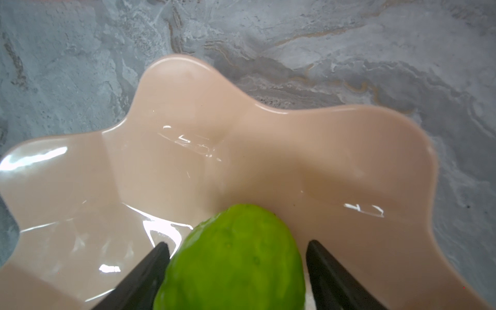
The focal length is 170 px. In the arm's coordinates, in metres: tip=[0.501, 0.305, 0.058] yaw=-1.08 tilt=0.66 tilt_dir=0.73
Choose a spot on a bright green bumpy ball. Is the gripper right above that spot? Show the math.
Bright green bumpy ball: pixel (235, 267)
Going straight down, the gripper lands at: (233, 250)
Gap right in the picture ≈ 0.006 m
Gap up in the picture ≈ 0.005 m, ignoring height (the point only appears below the landing spot because of the viewpoint)
Picture right, in the arm's axes = (cos(yaw), sin(yaw)) = (cos(-1.08), sin(-1.08)) = (0.471, -0.882)
Picture up, in the arm's axes = (-sin(yaw), cos(yaw)) = (0.882, 0.471)
Move = gap right × picture right + gap up × picture up = 0.006 × (0.471, -0.882) + 0.005 × (0.882, 0.471) = (0.007, -0.003) m
New position = tip + move = (0.501, 0.305) + (0.007, -0.003) = (0.508, 0.302) m
Length of the move = √(0.007² + (-0.003)²) = 0.008 m
Lined up (within 0.02 m)? 0.008 < 0.02, so yes
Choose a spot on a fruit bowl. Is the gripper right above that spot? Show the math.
Fruit bowl: pixel (106, 193)
Going straight down, the gripper lands at: (233, 250)
Gap right in the picture ≈ -0.088 m
Gap up in the picture ≈ 0.028 m
Picture right, in the arm's axes = (cos(yaw), sin(yaw)) = (cos(-1.08), sin(-1.08)) = (0.471, -0.882)
Picture up, in the arm's axes = (-sin(yaw), cos(yaw)) = (0.882, 0.471)
Move = gap right × picture right + gap up × picture up = -0.088 × (0.471, -0.882) + 0.028 × (0.882, 0.471) = (-0.017, 0.091) m
New position = tip + move = (0.501, 0.305) + (-0.017, 0.091) = (0.484, 0.396) m
Length of the move = √((-0.017)² + 0.091²) = 0.093 m
Lined up (within 0.02 m)? 0.093 ≥ 0.02, so no
